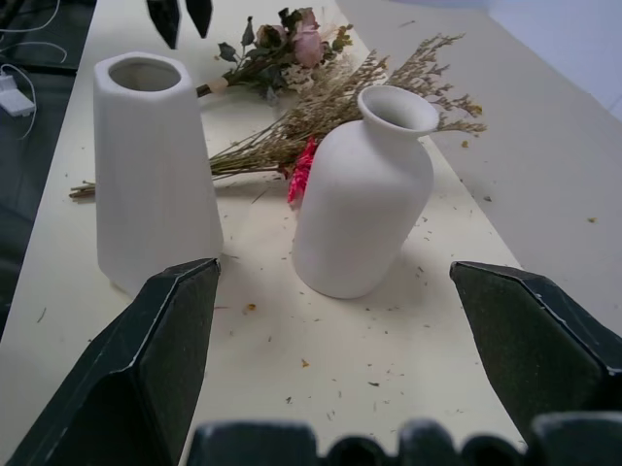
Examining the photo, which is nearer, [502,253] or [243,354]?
[243,354]

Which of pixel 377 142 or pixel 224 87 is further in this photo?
pixel 224 87

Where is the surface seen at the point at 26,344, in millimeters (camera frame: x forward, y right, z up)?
(214, -157, -64)

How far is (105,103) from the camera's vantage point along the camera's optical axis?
15.8 centimetres

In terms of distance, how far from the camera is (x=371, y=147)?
20.5cm

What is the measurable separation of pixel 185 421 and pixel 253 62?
1.353 feet

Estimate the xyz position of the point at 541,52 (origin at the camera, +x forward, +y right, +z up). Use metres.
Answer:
(0.700, 0.435, 0.328)

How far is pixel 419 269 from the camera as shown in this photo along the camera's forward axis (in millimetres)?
314

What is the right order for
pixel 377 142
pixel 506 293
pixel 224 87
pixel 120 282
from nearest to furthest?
pixel 506 293 < pixel 377 142 < pixel 120 282 < pixel 224 87

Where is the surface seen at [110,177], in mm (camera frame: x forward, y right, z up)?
(181, -92, 26)

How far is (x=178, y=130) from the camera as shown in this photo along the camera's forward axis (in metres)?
0.172

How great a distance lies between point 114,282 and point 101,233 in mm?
43

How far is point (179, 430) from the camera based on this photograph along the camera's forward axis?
0.070 meters

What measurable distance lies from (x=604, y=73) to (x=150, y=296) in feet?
2.572

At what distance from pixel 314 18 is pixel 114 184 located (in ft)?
1.118

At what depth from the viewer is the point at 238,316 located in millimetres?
253

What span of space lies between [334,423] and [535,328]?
17.9 cm

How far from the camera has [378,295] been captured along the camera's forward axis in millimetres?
289

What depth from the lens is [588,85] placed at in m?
0.634

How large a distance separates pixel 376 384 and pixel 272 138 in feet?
0.660

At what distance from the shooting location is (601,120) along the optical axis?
2.007 feet

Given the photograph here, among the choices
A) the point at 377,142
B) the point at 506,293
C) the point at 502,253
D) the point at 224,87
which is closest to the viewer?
the point at 506,293

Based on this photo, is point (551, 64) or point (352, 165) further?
point (551, 64)
